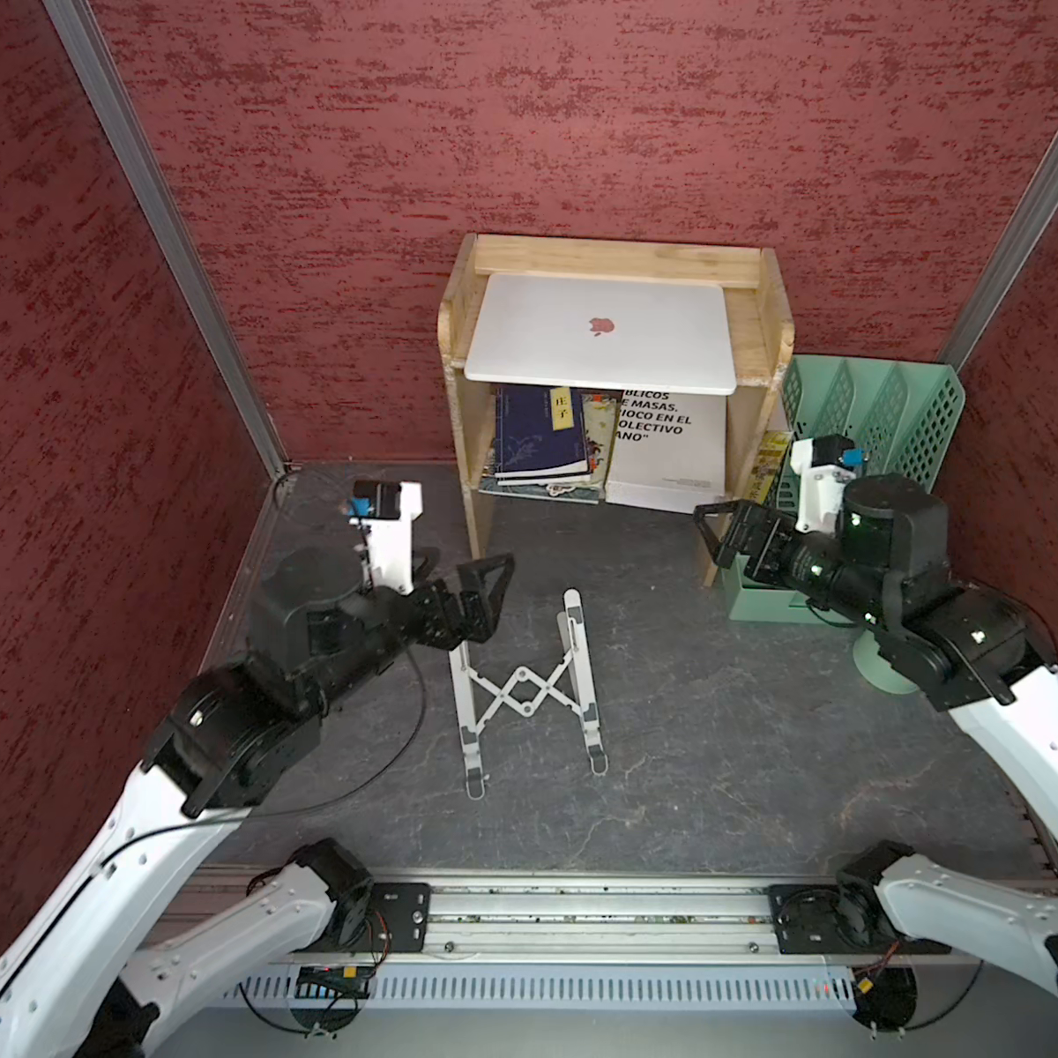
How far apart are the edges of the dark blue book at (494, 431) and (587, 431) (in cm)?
13.9
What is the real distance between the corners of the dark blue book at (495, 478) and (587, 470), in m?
0.130
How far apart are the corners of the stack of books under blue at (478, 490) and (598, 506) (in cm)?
17.2
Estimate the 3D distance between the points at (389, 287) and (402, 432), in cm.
30.6
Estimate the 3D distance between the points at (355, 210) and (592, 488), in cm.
50.4
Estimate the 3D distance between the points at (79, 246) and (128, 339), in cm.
12.1
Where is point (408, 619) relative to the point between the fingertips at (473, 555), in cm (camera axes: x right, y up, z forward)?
-4.0, -4.7, -9.9
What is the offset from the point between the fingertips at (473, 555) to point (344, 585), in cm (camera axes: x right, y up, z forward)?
-6.0, -1.1, -19.5
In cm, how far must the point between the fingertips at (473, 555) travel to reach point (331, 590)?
21.0
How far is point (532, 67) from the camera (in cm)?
75.8
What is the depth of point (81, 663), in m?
0.756
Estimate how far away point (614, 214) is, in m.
0.893
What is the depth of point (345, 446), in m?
1.230
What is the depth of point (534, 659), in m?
0.981
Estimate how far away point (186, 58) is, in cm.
75.8
